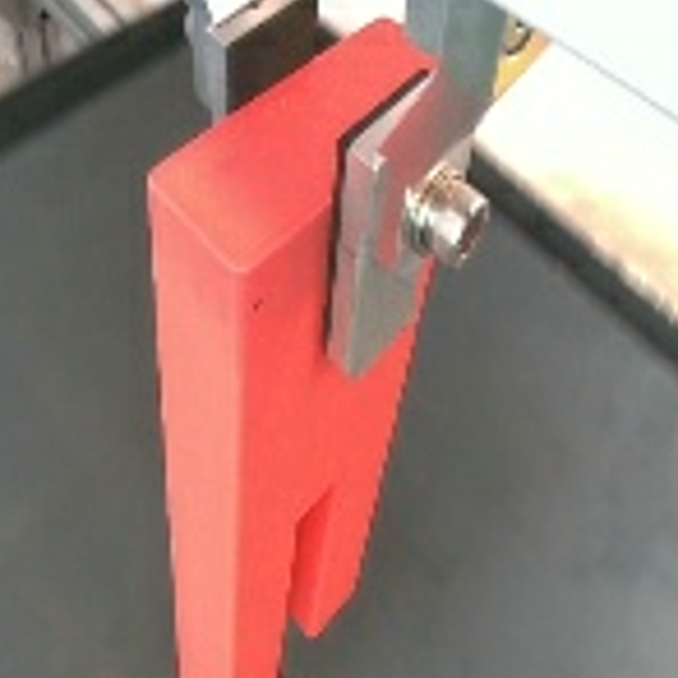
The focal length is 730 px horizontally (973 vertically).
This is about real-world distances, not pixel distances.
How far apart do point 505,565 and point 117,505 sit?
7.00 inches

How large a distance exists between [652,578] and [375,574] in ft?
0.388

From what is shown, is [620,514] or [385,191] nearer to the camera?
[385,191]

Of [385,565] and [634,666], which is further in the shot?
[385,565]

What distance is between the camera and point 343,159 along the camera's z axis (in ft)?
0.403

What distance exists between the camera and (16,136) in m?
0.300

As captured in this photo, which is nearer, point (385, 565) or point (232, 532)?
point (232, 532)

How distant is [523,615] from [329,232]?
22.9 centimetres

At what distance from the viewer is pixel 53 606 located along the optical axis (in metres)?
0.310

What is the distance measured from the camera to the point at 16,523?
29.9 centimetres

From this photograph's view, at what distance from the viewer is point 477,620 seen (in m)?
0.325

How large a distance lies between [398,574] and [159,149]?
18.8cm

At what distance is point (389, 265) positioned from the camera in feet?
0.426

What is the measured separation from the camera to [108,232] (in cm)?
32.4

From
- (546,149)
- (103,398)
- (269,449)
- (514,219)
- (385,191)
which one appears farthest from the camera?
(546,149)

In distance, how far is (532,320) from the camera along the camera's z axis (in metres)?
0.330

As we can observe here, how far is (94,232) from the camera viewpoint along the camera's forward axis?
1.050ft

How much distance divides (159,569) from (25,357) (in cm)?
10.1

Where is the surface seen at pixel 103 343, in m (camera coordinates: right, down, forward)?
(-0.108, 0.001, 0.323)

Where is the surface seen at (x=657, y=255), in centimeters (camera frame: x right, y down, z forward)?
(18.4, -3.5, 44.5)

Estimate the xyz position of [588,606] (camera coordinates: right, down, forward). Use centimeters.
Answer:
(10.4, 8.5, 30.8)

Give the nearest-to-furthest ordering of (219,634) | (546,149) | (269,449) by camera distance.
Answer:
(269,449), (219,634), (546,149)

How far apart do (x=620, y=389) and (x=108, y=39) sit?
0.814 ft
